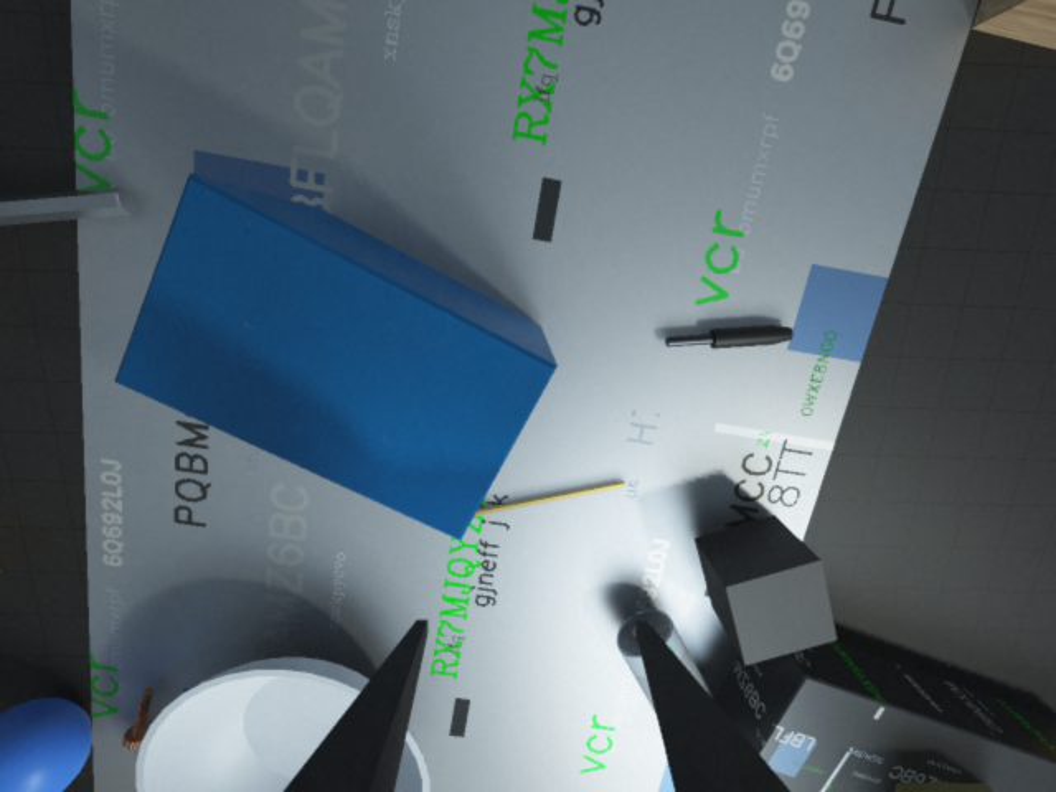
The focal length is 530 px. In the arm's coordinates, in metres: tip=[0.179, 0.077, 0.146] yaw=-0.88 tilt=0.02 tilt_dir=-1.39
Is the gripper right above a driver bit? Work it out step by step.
Driver bit: pixel (550, 497)
Spot straight below the gripper: (526, 516)
Gap right in the image ≈ 0.009 m
Gap up in the image ≈ 0.009 m
Image right, in the arm's axes = (cos(yaw), sin(yaw)) = (cos(-0.88), sin(-0.88)) = (0.637, -0.771)
Image up, in the arm's axes = (-sin(yaw), cos(yaw)) = (0.771, 0.637)
Move = gap right × image right + gap up × image up = 0.009 × (0.637, -0.771) + 0.009 × (0.771, 0.637) = (0.013, -0.001) m
Goal = tip + move = (0.179, 0.077) + (0.013, -0.001) = (0.192, 0.076) m
Distance to move = √(0.013² + (-0.001)²) = 0.013 m
Lined up (within 0.02 m)? 0.013 < 0.02, so yes
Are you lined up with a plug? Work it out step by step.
Plug: pixel (735, 337)
Spot straight below the gripper: (526, 516)
Gap right in the image ≈ 0.077 m
Gap up in the image ≈ 0.079 m
Image right, in the arm's axes = (cos(yaw), sin(yaw)) = (cos(-0.88), sin(-0.88)) = (0.637, -0.771)
Image up, in the arm's axes = (-sin(yaw), cos(yaw)) = (0.771, 0.637)
Move = gap right × image right + gap up × image up = 0.077 × (0.637, -0.771) + 0.079 × (0.771, 0.637) = (0.110, -0.009) m
Goal = tip + move = (0.179, 0.077) + (0.110, -0.009) = (0.289, 0.068) m
Distance to move = √(0.110² + (-0.009)²) = 0.110 m
Lined up (within 0.02 m)? 0.110 ≥ 0.02, so no
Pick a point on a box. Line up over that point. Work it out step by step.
Box: pixel (881, 725)
Spot straight below the gripper: (526, 516)
Gap right in the image ≈ 0.141 m
Gap up in the image ≈ -0.071 m
Image right, in the arm's axes = (cos(yaw), sin(yaw)) = (cos(-0.88), sin(-0.88)) = (0.637, -0.771)
Image up, in the arm's axes = (-sin(yaw), cos(yaw)) = (0.771, 0.637)
Move = gap right × image right + gap up × image up = 0.141 × (0.637, -0.771) + (-0.071) × (0.771, 0.637) = (0.035, -0.154) m
Goal = tip + move = (0.179, 0.077) + (0.035, -0.154) = (0.214, -0.077) m
Distance to move = √(0.035² + (-0.154)²) = 0.158 m
Lined up before moving (within 0.02 m)? 0.158 ≥ 0.02, so no
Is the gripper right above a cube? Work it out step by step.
Cube: pixel (766, 589)
Spot straight below the gripper: (526, 516)
Gap right in the image ≈ 0.087 m
Gap up in the image ≈ -0.011 m
Image right, in the arm's axes = (cos(yaw), sin(yaw)) = (cos(-0.88), sin(-0.88)) = (0.637, -0.771)
Image up, in the arm's axes = (-sin(yaw), cos(yaw)) = (0.771, 0.637)
Move = gap right × image right + gap up × image up = 0.087 × (0.637, -0.771) + (-0.011) × (0.771, 0.637) = (0.047, -0.074) m
Goal = tip + move = (0.179, 0.077) + (0.047, -0.074) = (0.226, 0.003) m
Distance to move = √(0.047² + (-0.074)²) = 0.088 m
Lined up (within 0.02 m)? 0.088 ≥ 0.02, so no
